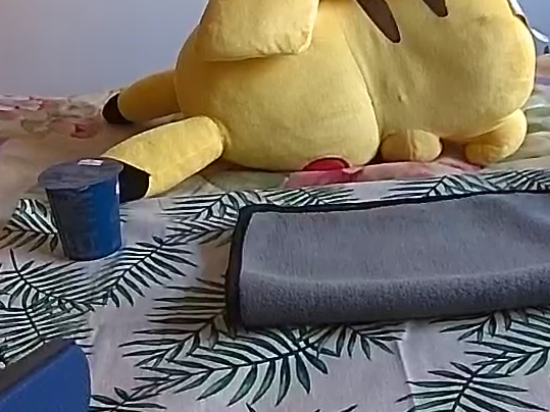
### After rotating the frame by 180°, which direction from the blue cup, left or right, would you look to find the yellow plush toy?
left

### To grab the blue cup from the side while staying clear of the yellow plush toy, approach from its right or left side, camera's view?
left

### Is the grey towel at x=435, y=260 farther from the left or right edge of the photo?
left

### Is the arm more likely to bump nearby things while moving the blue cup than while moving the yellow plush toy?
no

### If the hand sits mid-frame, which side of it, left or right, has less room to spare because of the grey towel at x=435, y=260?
right

